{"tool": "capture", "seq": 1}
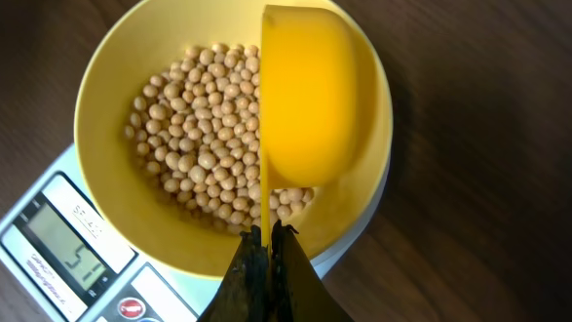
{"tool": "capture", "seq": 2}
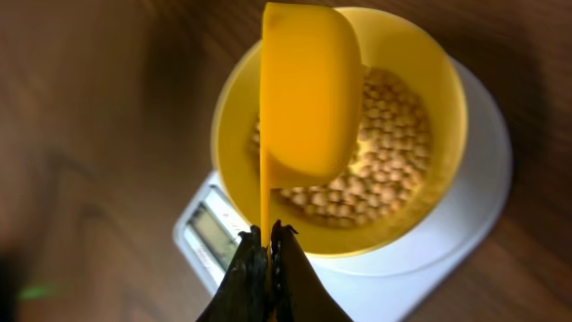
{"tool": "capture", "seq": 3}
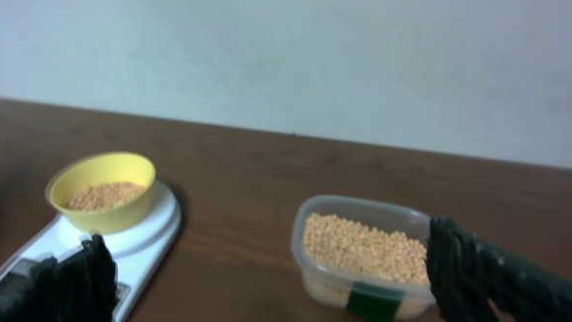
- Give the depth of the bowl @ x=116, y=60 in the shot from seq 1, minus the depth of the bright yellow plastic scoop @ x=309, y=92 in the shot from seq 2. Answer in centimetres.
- 3.5 centimetres
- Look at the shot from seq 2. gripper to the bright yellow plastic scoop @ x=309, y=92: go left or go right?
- right
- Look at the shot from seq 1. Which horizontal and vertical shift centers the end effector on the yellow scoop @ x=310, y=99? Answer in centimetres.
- right: 1.5 centimetres, up: 4.5 centimetres
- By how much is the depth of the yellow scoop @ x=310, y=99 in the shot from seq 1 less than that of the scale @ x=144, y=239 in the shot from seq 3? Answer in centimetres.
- 27.1 centimetres
